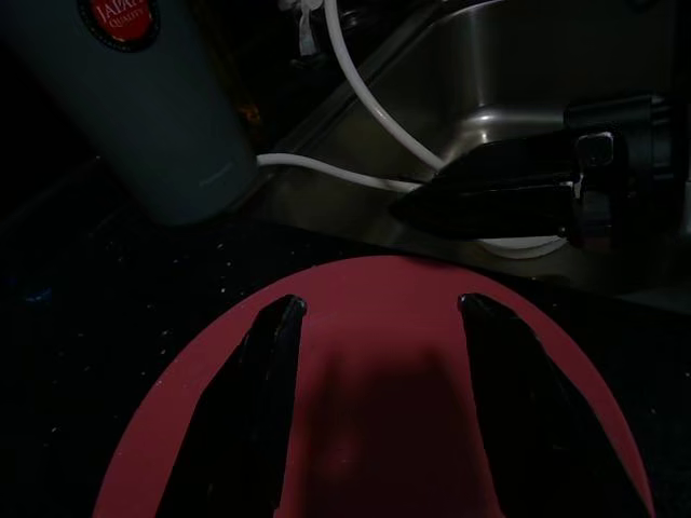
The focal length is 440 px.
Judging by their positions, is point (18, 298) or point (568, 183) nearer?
point (568, 183)

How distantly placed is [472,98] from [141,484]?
1.998 feet

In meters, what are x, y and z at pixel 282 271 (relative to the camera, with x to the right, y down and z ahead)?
(-0.044, 0.011, 0.297)

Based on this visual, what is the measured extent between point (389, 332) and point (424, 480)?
0.075 m

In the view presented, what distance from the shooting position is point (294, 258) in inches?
11.99

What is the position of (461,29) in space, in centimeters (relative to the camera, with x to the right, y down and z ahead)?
(15.0, -29.7, 57.9)

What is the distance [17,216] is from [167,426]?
0.915 ft

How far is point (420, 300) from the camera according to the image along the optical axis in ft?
0.760

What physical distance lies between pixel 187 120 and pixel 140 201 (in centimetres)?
9.0

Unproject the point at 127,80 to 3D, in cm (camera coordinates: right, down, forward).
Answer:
(-14.7, -11.6, 29.1)

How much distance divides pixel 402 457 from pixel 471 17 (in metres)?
0.577

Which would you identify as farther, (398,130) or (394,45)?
(394,45)

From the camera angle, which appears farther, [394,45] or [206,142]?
[394,45]

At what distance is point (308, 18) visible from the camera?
492mm

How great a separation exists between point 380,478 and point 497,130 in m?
0.561

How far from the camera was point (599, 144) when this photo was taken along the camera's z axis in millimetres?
153

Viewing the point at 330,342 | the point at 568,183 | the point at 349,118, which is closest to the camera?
the point at 568,183

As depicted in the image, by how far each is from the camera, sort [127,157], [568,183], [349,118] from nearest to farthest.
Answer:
[568,183] → [127,157] → [349,118]

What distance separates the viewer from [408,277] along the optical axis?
0.786 ft

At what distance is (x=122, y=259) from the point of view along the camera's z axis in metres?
0.369

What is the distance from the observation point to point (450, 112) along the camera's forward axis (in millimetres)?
630

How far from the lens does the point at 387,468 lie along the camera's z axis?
18.1 centimetres

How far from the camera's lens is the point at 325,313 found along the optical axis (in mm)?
245
